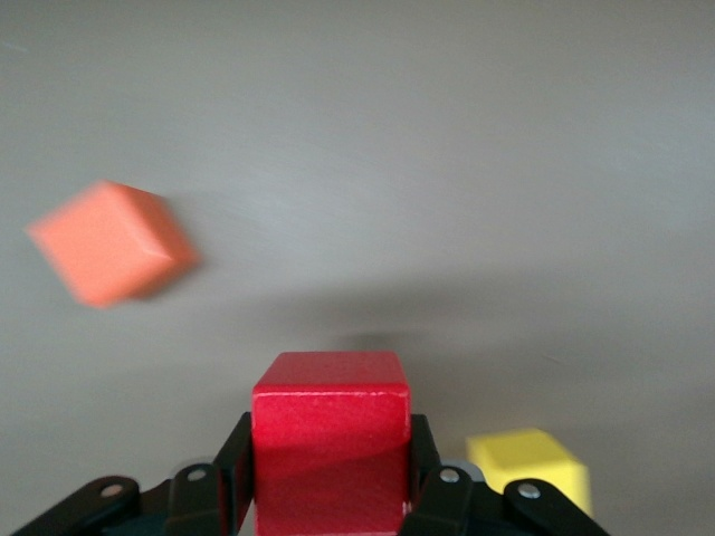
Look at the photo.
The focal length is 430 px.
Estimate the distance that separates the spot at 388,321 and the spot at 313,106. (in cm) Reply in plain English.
Close to 14.6 cm.

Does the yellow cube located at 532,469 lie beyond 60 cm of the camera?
no

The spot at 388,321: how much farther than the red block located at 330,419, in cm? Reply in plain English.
By about 15.3 cm.

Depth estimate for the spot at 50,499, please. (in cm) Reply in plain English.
28.0 cm, roughly.

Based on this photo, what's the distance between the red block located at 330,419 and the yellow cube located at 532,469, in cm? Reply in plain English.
roughly 18.1 cm

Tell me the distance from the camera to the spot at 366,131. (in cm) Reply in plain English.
It's roughly 27.8 cm from the lens.

